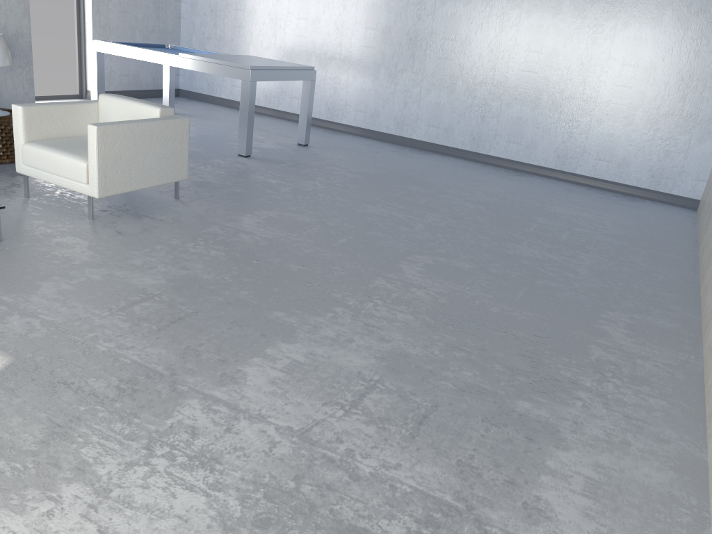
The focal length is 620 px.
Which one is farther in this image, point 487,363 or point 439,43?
point 439,43

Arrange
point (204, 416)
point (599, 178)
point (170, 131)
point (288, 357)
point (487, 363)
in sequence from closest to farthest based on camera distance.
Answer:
1. point (204, 416)
2. point (288, 357)
3. point (487, 363)
4. point (170, 131)
5. point (599, 178)

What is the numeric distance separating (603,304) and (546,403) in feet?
4.38

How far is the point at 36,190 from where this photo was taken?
422 cm

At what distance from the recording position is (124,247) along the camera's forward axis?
349 centimetres

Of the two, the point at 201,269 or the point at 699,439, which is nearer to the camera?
the point at 699,439

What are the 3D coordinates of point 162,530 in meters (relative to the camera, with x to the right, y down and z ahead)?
(-0.52, 0.72, 1.67)

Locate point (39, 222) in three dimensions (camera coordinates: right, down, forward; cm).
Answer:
(-189, -27, 368)

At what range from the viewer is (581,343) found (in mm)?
3099

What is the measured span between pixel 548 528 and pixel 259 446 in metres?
0.94

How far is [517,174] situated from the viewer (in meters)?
7.01

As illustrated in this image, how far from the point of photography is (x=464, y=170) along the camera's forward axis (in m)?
6.81

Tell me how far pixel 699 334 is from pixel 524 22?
177 inches

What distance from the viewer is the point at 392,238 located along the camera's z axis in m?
4.26

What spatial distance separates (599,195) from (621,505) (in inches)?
198

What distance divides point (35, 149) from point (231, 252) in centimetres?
144

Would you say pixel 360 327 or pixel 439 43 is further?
pixel 439 43

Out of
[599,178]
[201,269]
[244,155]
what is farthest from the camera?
[599,178]

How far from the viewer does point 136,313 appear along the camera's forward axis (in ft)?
9.13

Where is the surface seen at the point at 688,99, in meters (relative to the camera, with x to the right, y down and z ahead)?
(3.35, -1.69, 6.21)

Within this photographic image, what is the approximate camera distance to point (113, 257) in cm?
334

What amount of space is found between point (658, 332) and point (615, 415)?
106 cm

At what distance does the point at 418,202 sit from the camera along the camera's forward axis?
526 cm
